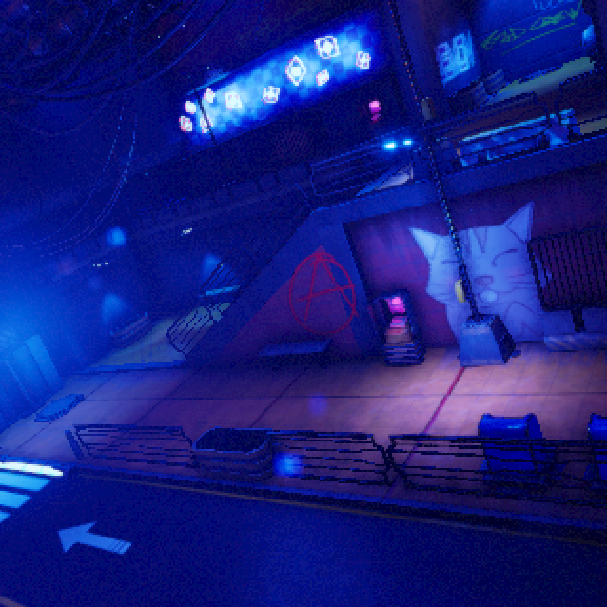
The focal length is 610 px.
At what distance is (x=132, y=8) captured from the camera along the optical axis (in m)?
11.9

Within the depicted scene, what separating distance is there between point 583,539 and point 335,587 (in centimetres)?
401

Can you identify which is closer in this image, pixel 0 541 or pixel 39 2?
pixel 39 2

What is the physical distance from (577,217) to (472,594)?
8.78 metres

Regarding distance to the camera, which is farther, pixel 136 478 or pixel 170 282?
pixel 170 282

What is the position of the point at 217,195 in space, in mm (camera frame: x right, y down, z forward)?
(-4005, -4748, 27058)

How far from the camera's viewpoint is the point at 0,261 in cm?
2627

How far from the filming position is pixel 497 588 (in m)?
9.97

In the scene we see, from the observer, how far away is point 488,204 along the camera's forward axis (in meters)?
15.7

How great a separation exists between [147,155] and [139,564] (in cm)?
2392

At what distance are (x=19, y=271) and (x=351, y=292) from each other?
17.2 meters

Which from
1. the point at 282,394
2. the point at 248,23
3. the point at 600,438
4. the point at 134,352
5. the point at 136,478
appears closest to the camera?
the point at 600,438

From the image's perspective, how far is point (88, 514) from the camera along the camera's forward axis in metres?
15.5

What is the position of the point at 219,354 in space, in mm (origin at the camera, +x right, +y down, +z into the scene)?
(-3193, 1922, 21942)

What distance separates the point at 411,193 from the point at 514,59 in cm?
1958

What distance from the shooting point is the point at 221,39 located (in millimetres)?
31636

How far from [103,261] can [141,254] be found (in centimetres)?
319

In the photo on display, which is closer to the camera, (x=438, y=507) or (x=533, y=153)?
(x=438, y=507)

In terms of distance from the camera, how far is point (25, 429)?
891 inches

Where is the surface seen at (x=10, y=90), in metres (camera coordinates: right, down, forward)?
(-7.16, -5.17, 14.00)

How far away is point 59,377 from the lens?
25867 millimetres

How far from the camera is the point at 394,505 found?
12192mm

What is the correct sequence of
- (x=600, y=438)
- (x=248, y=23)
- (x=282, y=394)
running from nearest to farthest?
1. (x=600, y=438)
2. (x=282, y=394)
3. (x=248, y=23)
